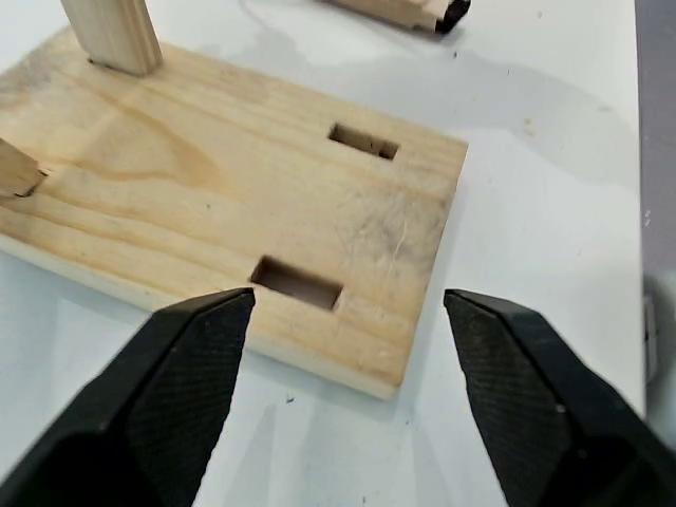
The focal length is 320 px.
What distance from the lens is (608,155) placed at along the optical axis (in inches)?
8.06

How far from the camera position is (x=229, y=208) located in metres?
0.142

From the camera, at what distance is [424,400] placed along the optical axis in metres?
0.136

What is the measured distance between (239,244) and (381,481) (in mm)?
111

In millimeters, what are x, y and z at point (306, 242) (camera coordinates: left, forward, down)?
(17, 139, -15)

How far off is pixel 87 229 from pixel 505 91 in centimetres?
26.0

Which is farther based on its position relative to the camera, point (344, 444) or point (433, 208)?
point (433, 208)

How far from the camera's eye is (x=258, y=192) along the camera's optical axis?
146 millimetres

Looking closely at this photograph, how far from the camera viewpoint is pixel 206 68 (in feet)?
0.594

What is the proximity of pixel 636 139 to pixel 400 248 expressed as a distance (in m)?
0.200

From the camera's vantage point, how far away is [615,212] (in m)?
0.187

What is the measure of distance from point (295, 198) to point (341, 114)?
0.205 feet

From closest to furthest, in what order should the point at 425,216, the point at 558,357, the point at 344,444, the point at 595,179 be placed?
the point at 558,357 → the point at 344,444 → the point at 425,216 → the point at 595,179

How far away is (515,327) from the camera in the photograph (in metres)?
0.065

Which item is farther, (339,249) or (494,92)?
(494,92)

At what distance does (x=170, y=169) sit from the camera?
14.2 cm

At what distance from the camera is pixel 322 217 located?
14.5 cm

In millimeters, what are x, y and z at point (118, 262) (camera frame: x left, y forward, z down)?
(90, 128, -6)

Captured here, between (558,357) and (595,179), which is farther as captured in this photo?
(595,179)

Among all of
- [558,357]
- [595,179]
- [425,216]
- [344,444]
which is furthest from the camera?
[595,179]

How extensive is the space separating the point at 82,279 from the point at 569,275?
8.98 inches

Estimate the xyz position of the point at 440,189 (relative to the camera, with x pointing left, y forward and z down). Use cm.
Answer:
(-4.9, 16.2, -4.4)

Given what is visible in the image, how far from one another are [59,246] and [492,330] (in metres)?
0.160
